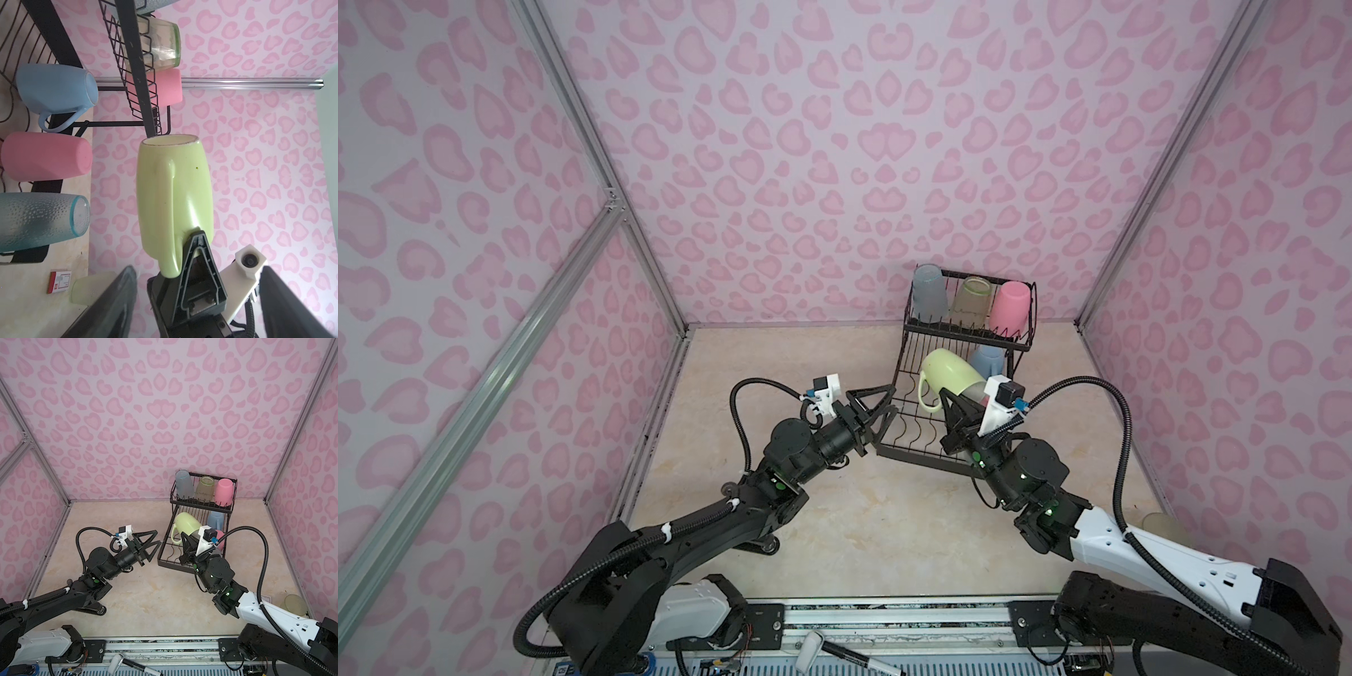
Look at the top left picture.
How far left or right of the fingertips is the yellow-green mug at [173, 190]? 0.020 m to the left or so.
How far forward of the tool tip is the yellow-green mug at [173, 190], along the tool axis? 0.070 m in the pointing direction.
